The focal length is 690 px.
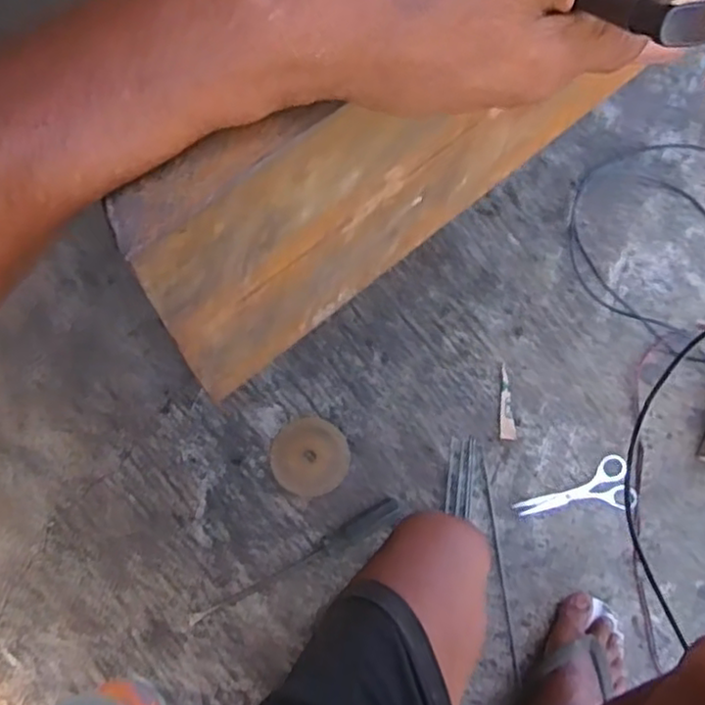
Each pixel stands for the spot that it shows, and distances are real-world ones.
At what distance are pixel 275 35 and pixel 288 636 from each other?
77.4 centimetres

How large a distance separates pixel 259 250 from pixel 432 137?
0.088 metres

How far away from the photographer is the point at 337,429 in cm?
88.9

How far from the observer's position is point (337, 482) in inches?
34.60

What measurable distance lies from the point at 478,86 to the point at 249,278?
0.114 meters

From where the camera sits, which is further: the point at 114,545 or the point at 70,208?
the point at 114,545

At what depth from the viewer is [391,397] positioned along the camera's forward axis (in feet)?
3.018

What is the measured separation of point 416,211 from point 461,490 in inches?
23.69

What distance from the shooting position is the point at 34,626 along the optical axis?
81.3cm

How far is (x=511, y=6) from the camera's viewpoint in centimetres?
18.5

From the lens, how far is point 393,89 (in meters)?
0.199

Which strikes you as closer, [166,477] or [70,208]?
[70,208]

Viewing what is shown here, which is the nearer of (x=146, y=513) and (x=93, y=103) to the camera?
(x=93, y=103)

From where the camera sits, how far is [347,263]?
0.323m

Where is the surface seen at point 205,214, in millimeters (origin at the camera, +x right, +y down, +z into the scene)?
(-45, -42, 211)

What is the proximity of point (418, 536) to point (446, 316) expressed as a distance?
34.9 cm

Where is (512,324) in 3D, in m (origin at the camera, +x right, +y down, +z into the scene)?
(0.220, -0.038, 0.950)

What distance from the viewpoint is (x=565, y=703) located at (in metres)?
0.750

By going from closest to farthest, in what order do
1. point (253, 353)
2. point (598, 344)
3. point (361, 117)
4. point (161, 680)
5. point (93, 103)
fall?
point (93, 103), point (361, 117), point (253, 353), point (161, 680), point (598, 344)

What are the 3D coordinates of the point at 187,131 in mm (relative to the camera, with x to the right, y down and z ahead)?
(-47, -63, 198)

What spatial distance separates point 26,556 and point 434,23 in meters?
0.847

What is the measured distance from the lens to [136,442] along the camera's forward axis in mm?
887

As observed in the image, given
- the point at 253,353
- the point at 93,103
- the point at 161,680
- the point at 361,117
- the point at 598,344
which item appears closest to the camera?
the point at 93,103
